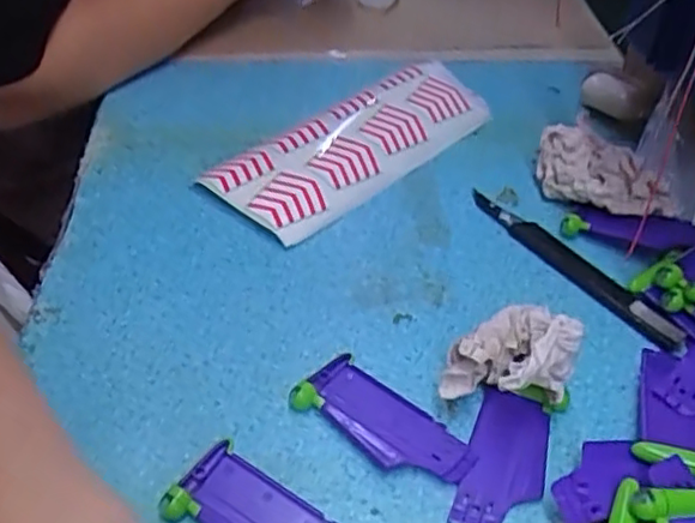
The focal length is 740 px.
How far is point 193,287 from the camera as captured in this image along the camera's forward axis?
0.432m

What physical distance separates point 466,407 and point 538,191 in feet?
0.604

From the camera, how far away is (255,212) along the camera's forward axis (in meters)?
0.468

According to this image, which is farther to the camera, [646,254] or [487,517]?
[646,254]

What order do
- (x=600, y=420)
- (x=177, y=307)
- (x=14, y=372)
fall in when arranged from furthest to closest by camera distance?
1. (x=177, y=307)
2. (x=600, y=420)
3. (x=14, y=372)

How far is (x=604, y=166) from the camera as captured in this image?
471 mm

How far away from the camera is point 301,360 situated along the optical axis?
1.296 feet

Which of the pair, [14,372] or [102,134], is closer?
[14,372]

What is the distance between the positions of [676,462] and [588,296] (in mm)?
125

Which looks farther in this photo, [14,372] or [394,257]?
[394,257]

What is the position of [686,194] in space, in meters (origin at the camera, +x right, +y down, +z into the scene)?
(0.213, -0.042, 0.466)

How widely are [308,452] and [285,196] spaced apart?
180mm

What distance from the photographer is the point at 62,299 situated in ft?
1.381

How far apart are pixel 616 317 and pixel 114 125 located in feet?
1.211

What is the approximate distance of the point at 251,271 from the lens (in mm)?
441

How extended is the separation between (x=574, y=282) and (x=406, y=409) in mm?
143

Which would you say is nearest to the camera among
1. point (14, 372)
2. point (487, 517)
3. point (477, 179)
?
point (14, 372)

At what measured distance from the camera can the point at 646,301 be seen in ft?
1.385

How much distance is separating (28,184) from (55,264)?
255 millimetres

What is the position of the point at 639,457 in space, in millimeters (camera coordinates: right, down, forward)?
(134, 90, 340)

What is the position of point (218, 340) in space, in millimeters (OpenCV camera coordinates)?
(-70, 43, 404)

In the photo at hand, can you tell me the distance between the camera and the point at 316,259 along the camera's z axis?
1.476 ft

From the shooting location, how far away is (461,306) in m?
0.426
